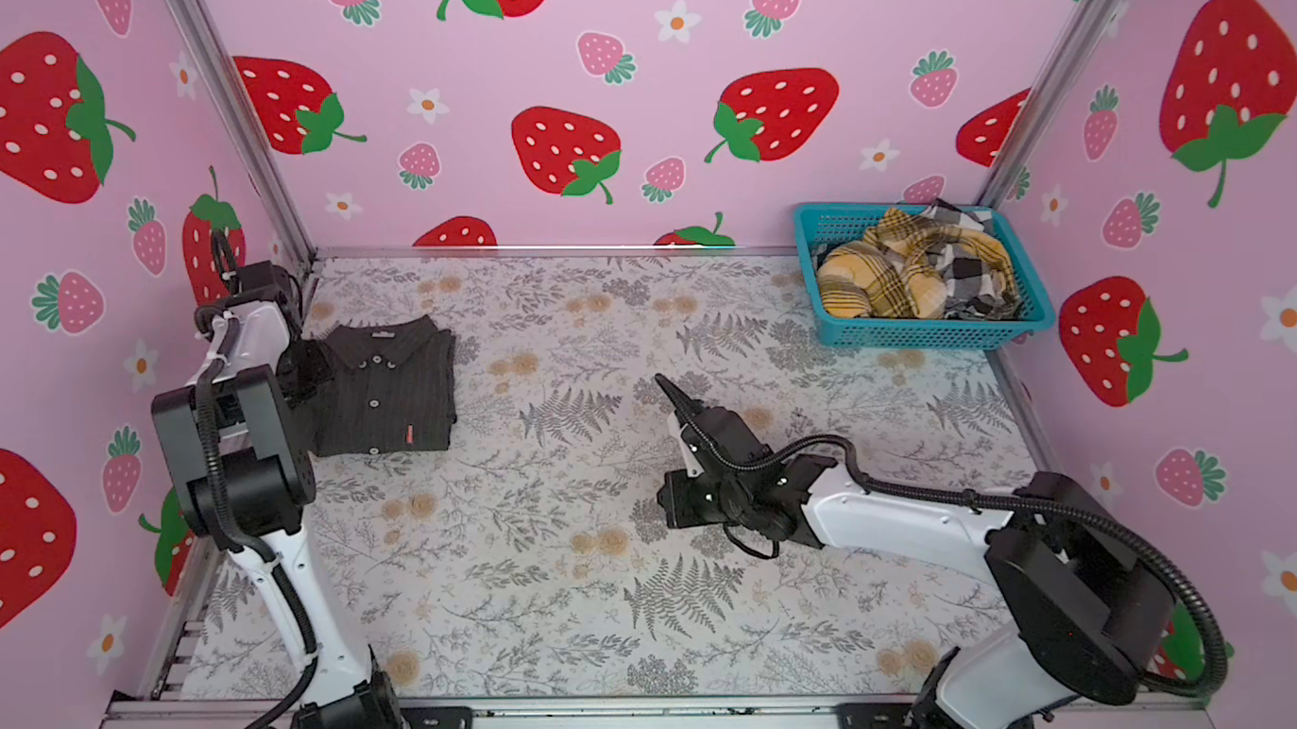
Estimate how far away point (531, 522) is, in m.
0.919
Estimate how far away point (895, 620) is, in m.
0.840
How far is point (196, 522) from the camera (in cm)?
55.0
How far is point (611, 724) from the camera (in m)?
0.778
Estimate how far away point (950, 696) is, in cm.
63.5
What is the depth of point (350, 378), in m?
1.017
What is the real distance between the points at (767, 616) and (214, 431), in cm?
65.0
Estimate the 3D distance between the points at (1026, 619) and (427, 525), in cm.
68.8
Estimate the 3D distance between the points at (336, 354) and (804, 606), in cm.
74.1
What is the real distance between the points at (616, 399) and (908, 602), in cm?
46.4
